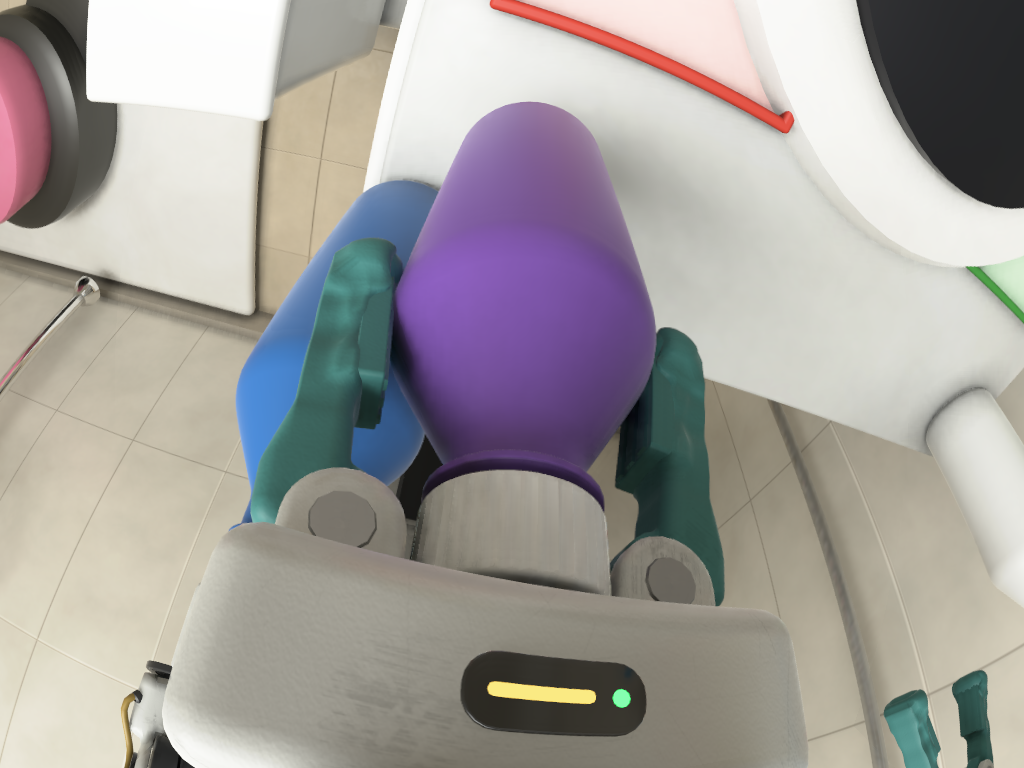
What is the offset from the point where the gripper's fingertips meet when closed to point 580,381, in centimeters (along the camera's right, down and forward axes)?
(0.9, 1.5, -3.8)

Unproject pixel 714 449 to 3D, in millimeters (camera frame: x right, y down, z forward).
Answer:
(573, 185, 1344)

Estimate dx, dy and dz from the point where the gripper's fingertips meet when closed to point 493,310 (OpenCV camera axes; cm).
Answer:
(-0.5, 0.3, -3.7)

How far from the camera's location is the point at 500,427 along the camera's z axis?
3.08 inches

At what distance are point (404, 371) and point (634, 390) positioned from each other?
1.79 inches

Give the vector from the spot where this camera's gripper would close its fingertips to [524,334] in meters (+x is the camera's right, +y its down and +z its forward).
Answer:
(0.000, 0.007, -0.039)

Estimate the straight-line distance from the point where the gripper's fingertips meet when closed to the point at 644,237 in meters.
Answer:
0.213

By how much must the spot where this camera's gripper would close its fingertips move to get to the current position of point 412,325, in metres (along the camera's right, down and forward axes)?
(-0.021, 0.005, -0.029)

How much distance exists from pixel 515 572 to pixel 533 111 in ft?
0.516

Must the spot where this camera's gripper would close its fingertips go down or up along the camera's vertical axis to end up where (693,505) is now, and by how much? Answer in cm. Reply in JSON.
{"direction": "down", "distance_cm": 3.8}

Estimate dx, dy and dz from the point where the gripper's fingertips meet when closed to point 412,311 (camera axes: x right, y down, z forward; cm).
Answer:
(-2.1, 0.2, -2.8)

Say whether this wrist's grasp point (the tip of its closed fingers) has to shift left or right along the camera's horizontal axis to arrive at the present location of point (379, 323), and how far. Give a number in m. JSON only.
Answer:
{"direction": "left", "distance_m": 0.027}

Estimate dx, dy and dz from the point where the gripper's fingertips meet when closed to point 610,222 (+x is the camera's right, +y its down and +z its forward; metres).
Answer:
(0.020, -0.020, -0.015)

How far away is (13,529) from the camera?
30.57 inches

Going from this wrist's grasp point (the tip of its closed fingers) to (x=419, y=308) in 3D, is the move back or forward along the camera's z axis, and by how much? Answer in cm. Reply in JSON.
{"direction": "back", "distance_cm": 3.0}

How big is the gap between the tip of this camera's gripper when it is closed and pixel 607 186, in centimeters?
4.8

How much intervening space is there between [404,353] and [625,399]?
43 mm

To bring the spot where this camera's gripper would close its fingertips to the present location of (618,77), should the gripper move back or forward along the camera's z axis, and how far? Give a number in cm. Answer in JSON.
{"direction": "forward", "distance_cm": 11.3}

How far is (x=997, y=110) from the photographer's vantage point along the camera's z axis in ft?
0.561

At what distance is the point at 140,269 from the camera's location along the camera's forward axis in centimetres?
134.1
